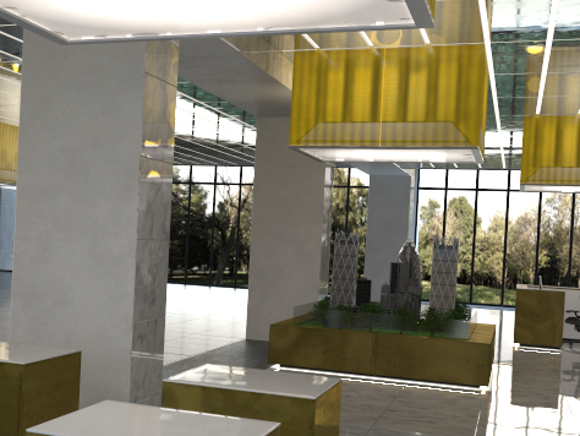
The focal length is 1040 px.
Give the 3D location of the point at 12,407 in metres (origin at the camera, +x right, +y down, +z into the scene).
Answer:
(-2.50, 1.80, 9.68)

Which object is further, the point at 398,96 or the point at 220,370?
the point at 398,96

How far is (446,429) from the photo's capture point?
15.6 metres

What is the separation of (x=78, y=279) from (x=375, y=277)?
36222 mm

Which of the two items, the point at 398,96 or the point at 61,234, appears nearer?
the point at 61,234

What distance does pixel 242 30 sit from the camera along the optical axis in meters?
9.06

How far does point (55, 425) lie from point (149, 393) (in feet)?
22.4

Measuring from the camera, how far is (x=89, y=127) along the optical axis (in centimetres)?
1286

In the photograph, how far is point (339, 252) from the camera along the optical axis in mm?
22954

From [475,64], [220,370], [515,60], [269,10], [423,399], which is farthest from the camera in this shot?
[515,60]

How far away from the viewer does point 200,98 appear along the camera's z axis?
1077 inches

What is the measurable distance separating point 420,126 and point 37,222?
8932 mm

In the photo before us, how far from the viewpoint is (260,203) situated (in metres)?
26.6

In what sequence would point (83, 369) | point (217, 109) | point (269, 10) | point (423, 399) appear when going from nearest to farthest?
point (269, 10)
point (83, 369)
point (423, 399)
point (217, 109)

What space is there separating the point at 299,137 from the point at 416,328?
4.00 metres

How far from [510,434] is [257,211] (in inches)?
463

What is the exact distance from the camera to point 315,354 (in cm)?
2062

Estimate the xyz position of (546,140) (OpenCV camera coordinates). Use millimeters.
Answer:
(6059, -1938, 30436)

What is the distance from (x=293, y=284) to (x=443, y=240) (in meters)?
4.55

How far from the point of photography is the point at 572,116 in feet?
99.6

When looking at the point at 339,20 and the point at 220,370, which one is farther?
the point at 220,370

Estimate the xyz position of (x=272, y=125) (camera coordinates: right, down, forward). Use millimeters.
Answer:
(-433, -2213, 26545)

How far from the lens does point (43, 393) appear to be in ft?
33.4
